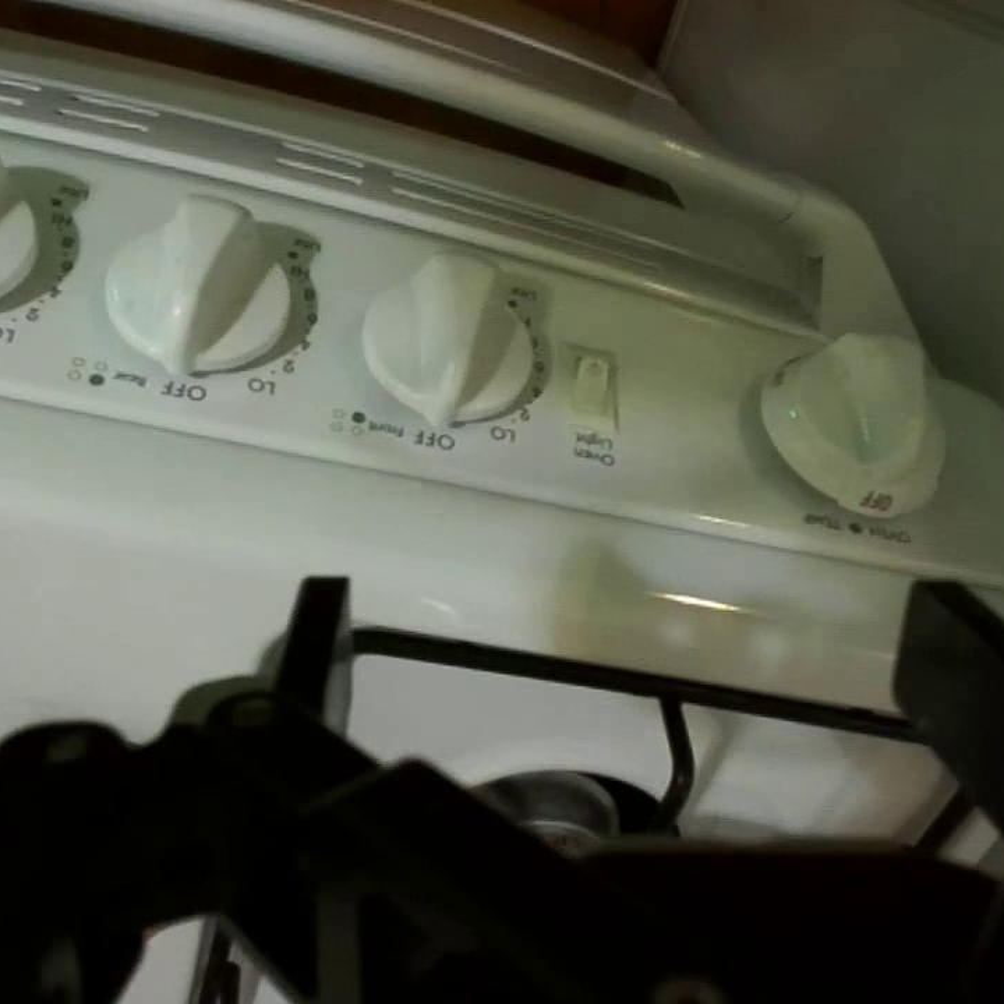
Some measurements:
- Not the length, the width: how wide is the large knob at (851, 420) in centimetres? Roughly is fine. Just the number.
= 5
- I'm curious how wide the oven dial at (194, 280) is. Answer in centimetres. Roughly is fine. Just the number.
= 5
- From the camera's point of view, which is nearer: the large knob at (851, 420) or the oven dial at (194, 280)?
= oven dial
